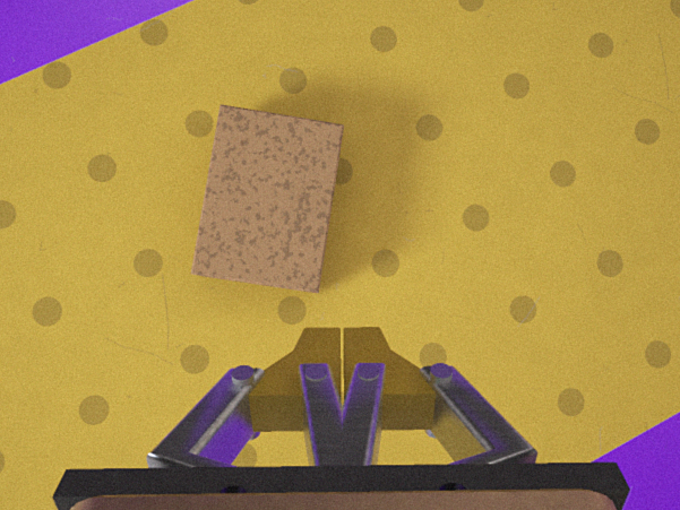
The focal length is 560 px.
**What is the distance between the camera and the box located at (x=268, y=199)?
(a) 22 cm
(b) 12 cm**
(a) 22 cm

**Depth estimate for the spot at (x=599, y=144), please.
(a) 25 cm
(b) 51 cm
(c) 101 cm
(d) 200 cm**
(a) 25 cm

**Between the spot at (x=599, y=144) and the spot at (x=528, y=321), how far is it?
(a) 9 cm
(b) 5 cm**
(a) 9 cm

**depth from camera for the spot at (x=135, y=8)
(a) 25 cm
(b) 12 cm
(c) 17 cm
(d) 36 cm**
(a) 25 cm

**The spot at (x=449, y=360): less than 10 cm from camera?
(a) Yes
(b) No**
(b) No

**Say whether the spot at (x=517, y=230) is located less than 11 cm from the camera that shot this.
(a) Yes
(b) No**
(b) No

